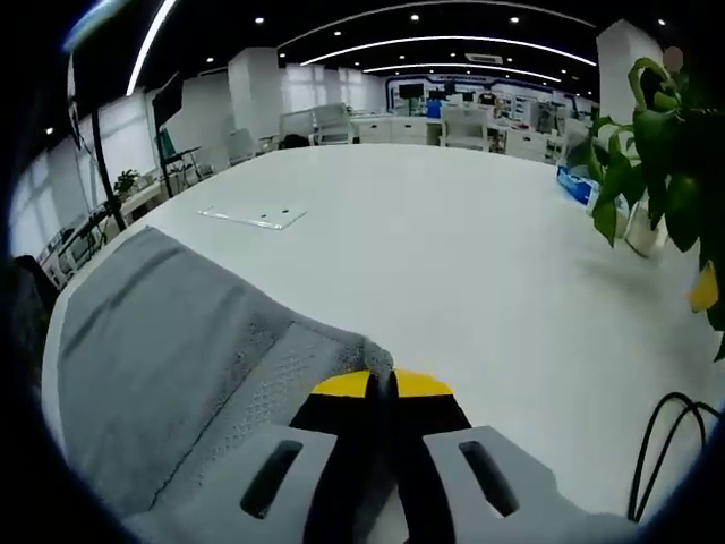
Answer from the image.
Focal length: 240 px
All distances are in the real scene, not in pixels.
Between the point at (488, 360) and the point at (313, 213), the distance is 28 centimetres.
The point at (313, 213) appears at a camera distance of 32 centimetres.
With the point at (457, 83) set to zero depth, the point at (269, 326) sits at -465 centimetres.
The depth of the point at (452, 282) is 19 centimetres.
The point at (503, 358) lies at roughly 13 centimetres from the camera.
